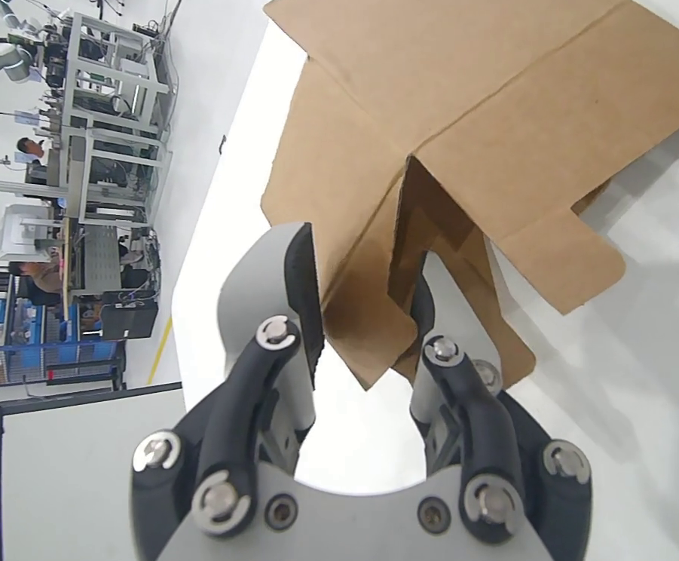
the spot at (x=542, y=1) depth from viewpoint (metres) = 0.1
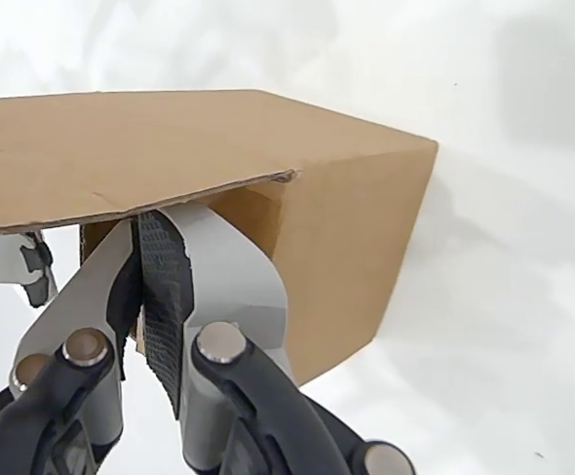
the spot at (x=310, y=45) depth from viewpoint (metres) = 0.2
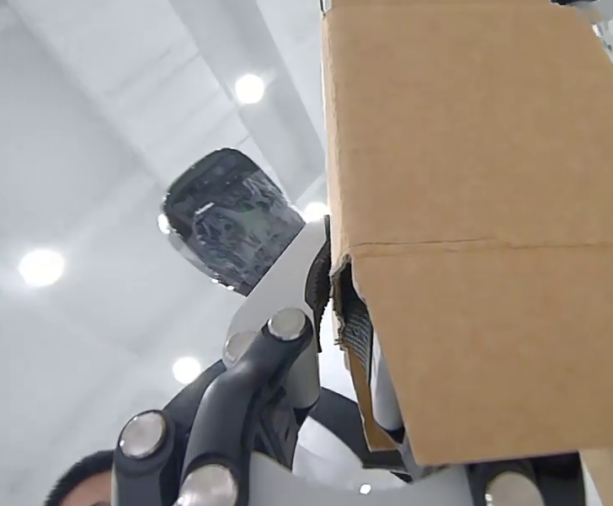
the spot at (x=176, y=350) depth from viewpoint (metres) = 4.6
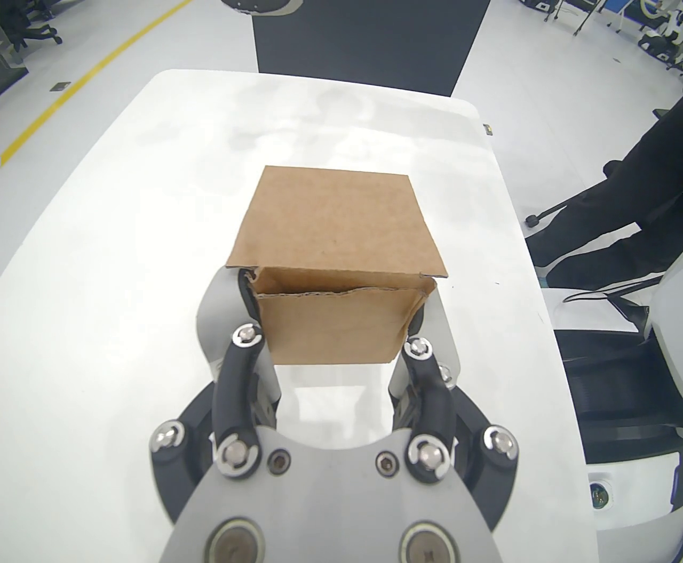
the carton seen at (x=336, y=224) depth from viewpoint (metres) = 0.1
